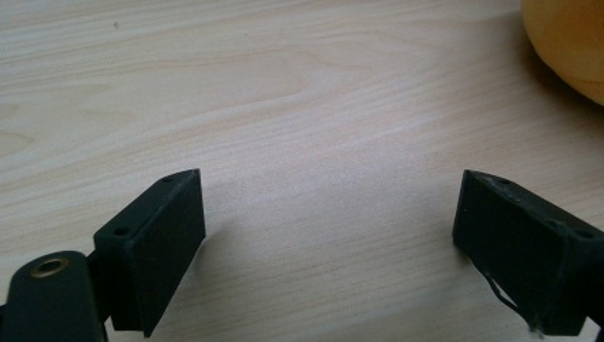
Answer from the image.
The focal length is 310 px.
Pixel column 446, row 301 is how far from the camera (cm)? Its depth is about 9.7 cm.
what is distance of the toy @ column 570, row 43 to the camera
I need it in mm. 104 mm.
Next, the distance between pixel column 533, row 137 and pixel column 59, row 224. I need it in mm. It's about 185 mm.
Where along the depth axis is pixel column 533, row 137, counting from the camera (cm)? Approximately 12.3 cm.
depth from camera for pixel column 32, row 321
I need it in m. About 0.047 m from the camera.
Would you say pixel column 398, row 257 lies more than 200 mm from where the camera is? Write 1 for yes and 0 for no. 0
